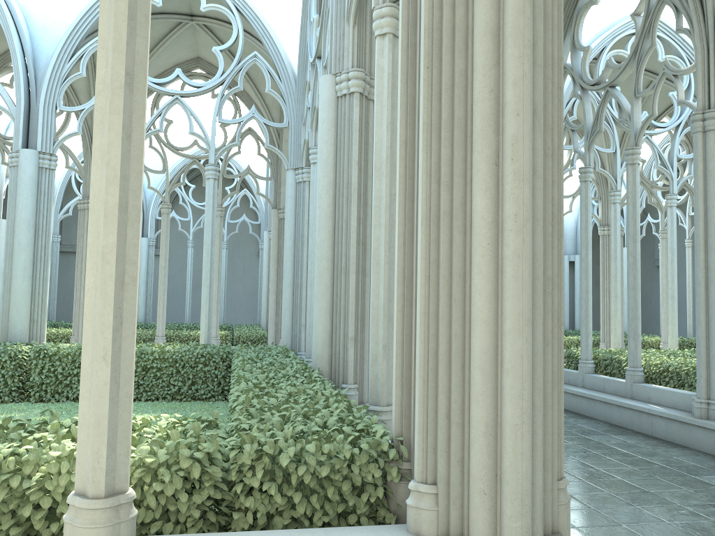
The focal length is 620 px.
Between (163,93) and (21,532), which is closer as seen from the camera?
(21,532)

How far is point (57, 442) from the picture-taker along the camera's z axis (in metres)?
3.02

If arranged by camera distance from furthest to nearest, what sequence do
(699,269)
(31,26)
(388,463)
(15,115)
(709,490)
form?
1. (31,26)
2. (15,115)
3. (699,269)
4. (709,490)
5. (388,463)

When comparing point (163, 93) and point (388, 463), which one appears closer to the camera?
point (388, 463)

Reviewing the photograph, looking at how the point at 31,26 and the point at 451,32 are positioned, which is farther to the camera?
the point at 31,26

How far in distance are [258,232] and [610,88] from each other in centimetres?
2021

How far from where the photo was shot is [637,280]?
9080 mm

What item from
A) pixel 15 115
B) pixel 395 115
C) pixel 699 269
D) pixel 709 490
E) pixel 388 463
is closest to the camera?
pixel 388 463

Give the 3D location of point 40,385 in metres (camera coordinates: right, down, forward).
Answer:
(-4.73, 1.76, 9.26)

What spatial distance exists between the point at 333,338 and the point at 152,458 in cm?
365

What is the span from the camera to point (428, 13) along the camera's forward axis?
2.87 meters

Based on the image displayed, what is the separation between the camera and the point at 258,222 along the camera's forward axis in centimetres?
2408

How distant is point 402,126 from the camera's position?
3240 mm

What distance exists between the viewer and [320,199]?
6.57 metres

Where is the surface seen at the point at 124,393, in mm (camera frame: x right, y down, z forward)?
(-942, 507, 2504)

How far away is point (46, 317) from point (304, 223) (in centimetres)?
458

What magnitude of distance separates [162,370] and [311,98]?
15.9ft

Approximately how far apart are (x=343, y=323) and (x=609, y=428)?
4.51m

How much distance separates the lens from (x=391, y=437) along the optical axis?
10.5 feet

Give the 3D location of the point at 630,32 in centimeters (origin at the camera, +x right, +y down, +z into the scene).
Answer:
(556, -481, 1263)

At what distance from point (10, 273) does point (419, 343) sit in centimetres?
949

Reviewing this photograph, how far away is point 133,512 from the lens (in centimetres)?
249

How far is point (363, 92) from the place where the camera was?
6.49 m
